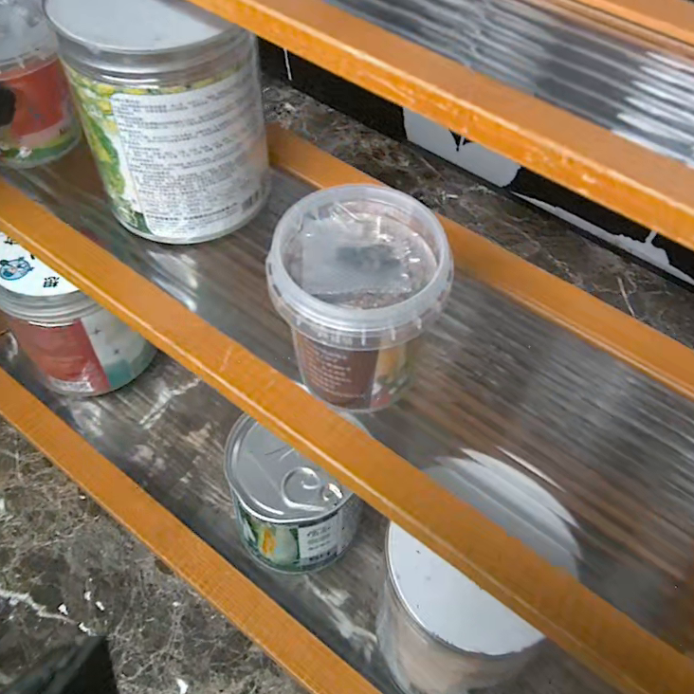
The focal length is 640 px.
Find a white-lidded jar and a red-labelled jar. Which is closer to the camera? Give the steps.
White-lidded jar: at (164, 72), depth ≈ 25.3 cm
Red-labelled jar: at (88, 353), depth ≈ 38.9 cm
Depths: 25.3 < 38.9
Answer: white-lidded jar
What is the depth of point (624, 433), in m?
0.281
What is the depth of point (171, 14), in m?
0.263
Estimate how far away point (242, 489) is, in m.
0.323
